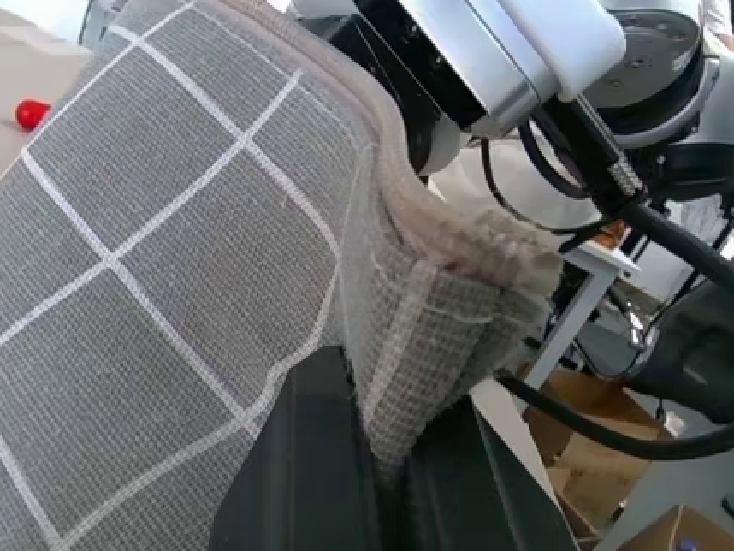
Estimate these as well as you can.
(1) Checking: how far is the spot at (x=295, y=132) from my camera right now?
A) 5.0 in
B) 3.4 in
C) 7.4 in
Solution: A
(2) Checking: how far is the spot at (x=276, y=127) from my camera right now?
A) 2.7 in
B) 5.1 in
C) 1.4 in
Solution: B
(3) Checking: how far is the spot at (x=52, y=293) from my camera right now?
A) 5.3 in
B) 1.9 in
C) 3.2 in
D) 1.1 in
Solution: A
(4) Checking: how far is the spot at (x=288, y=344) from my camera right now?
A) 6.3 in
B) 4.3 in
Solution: B
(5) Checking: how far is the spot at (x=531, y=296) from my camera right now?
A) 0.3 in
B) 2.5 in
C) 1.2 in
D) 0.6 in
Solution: B
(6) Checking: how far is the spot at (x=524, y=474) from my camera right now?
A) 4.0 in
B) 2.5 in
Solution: B
